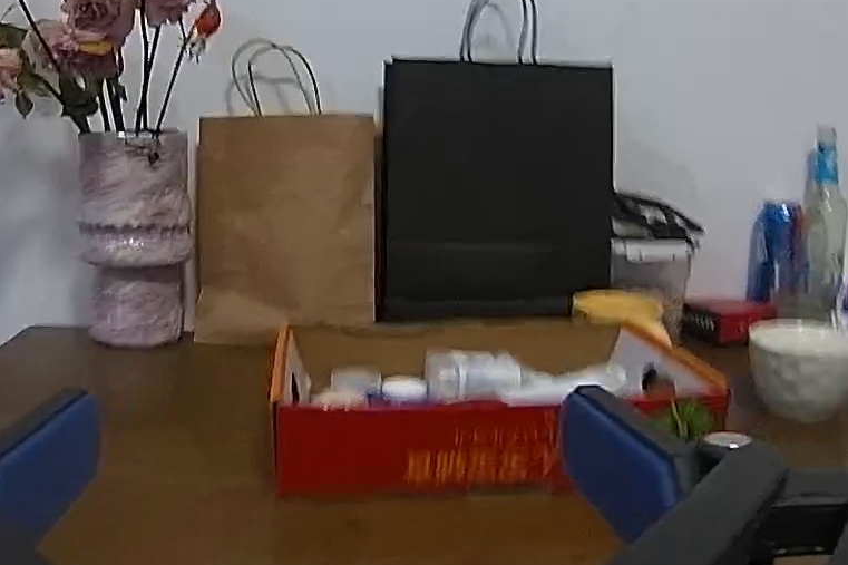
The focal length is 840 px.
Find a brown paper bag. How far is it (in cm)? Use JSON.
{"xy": [284, 186], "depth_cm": 95.3}
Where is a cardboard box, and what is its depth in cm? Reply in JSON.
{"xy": [477, 442], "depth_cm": 53.7}
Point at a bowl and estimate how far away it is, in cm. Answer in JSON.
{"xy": [805, 362], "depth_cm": 63.6}
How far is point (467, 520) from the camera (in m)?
0.505
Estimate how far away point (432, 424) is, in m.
0.535
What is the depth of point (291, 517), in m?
0.512
